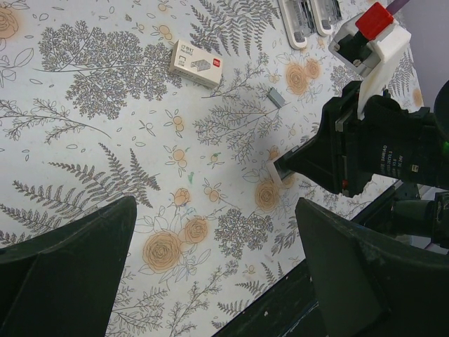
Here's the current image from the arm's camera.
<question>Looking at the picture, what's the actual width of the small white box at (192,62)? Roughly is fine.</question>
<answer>Roughly 3 centimeters.</answer>
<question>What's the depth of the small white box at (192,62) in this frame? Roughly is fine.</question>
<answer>That's 28 centimeters.</answer>
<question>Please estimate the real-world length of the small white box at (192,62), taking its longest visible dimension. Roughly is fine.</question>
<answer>6 centimeters end to end.</answer>
